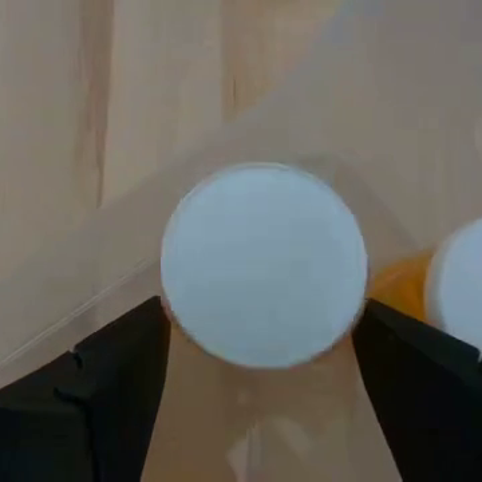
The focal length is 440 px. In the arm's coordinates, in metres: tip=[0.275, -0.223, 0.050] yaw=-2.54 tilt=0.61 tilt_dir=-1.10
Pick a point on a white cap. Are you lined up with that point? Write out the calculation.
White cap: pixel (265, 260)
Spot straight below the gripper: (267, 321)
Error right in the image ~ -0.005 m
Error up in the image ~ 0.010 m
Image right, in the arm's axes = (cos(yaw), sin(yaw)) = (cos(-2.54), sin(-2.54)) = (-0.824, -0.566)
Image up, in the arm's axes = (-sin(yaw), cos(yaw)) = (0.566, -0.824)
Move = error right * image right + error up * image up = -0.005 * (-0.824, -0.566) + 0.010 * (0.566, -0.824) = (0.010, -0.005) m
Goal = tip + move = (0.275, -0.223) + (0.010, -0.005) = (0.285, -0.228) m
Distance to move = sqrt(0.010**2 + (-0.005)**2) = 0.011 m
Lined up (within 0.02 m)? 0.011 < 0.02, so yes
